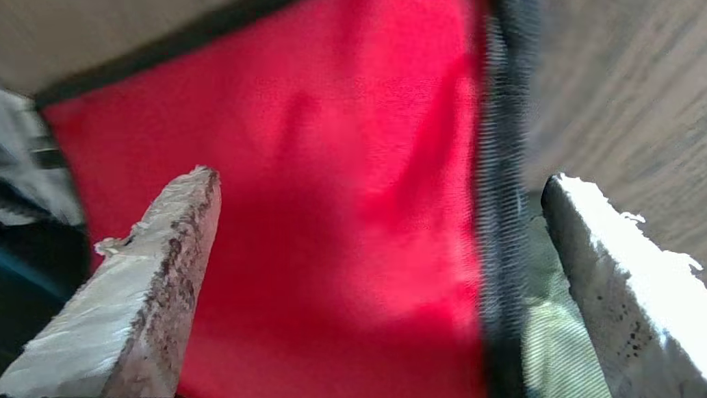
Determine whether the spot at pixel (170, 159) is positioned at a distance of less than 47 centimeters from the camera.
yes
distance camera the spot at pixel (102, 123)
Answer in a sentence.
In this image, the depth of the spot at pixel (102, 123) is roughly 25.1 centimeters.
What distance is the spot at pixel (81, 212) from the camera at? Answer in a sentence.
The spot at pixel (81, 212) appears at a camera distance of 32.8 centimeters.
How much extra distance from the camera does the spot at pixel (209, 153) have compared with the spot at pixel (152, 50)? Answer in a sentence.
In this image, the spot at pixel (209, 153) is behind the spot at pixel (152, 50) by roughly 4.4 centimeters.
